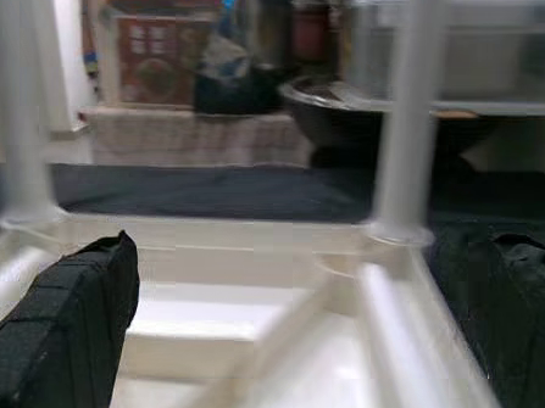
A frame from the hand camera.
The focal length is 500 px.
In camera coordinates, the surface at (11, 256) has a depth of 0.382 metres.
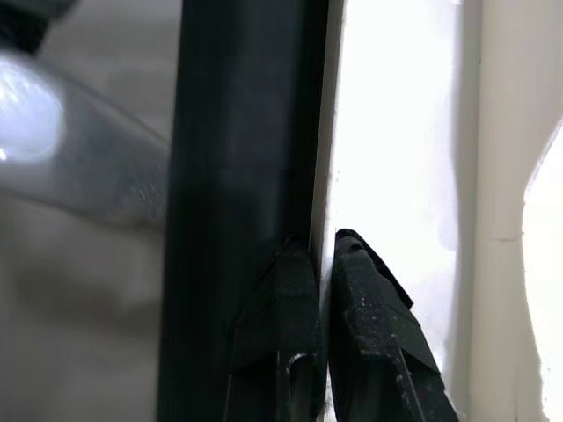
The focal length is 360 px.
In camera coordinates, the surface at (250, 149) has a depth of 0.141 metres.
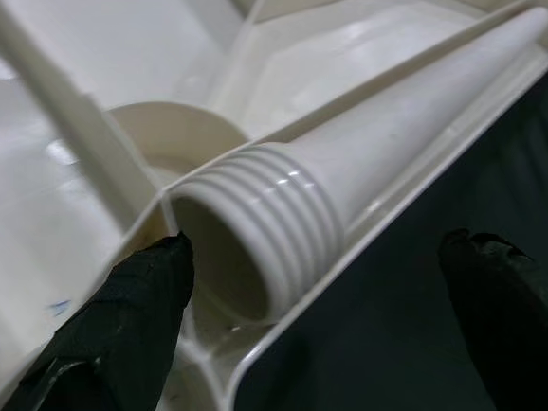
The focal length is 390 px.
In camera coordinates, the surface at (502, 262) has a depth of 0.074 metres.
